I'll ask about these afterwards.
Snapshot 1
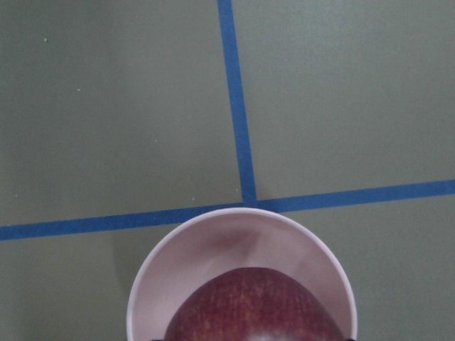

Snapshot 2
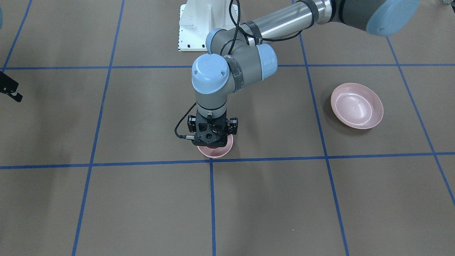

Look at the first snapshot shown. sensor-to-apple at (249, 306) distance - 14cm
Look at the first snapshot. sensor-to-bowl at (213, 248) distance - 21cm
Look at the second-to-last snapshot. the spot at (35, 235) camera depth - 23cm
